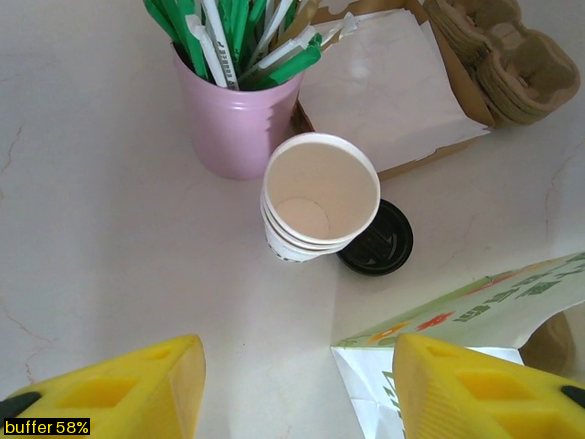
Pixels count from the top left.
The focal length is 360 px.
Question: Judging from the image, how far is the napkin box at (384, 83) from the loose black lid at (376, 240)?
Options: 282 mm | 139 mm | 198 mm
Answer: 198 mm

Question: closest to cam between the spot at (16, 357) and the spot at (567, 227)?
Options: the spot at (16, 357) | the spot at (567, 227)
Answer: the spot at (16, 357)

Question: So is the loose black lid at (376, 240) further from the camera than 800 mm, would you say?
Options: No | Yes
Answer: No

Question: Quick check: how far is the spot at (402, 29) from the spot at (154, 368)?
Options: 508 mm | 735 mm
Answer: 508 mm

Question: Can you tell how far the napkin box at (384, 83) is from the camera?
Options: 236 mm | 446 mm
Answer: 446 mm

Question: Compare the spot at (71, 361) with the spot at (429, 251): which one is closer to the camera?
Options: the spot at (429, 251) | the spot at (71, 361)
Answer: the spot at (71, 361)

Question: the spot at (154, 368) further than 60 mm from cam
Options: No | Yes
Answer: Yes

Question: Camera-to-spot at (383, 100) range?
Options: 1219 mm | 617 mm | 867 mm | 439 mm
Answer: 439 mm

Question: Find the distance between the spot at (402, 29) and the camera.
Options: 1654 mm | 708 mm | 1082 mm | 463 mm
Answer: 463 mm

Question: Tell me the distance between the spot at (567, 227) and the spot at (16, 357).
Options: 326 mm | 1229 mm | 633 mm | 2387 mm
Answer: 633 mm

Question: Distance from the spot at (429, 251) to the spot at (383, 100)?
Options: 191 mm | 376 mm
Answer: 191 mm

